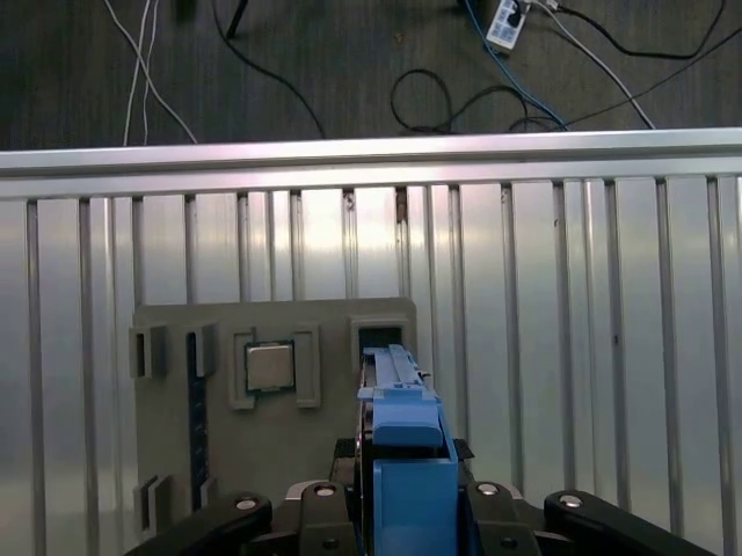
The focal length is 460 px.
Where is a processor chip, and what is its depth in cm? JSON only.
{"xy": [273, 368], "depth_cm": 32.8}
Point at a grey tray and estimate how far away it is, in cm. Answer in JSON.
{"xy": [175, 453], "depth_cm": 33.4}
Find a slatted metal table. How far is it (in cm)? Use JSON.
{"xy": [580, 349], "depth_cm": 34.8}
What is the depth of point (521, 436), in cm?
34.7
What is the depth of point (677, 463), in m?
0.346
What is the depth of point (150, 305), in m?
0.342
